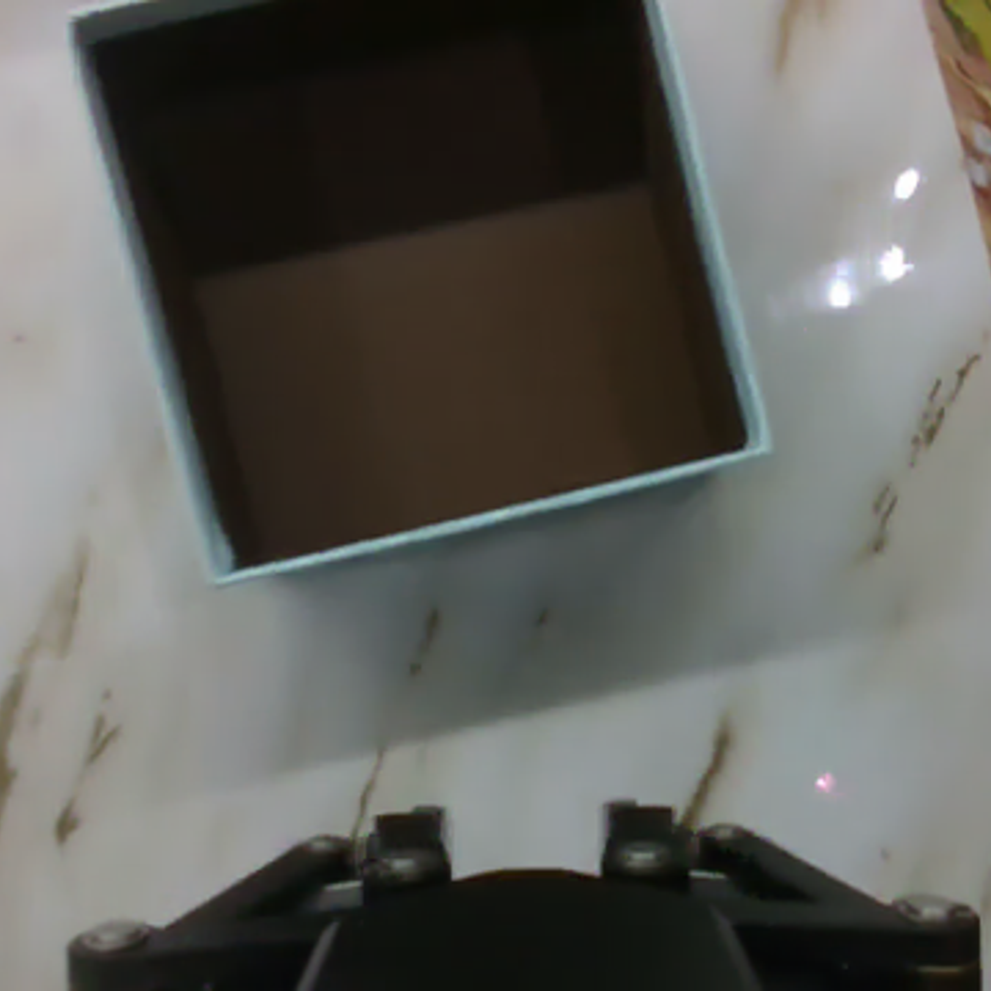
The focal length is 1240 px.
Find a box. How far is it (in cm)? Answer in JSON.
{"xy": [414, 207], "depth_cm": 37.3}
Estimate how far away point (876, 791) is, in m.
0.386
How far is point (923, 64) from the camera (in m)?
0.382
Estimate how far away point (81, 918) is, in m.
0.375
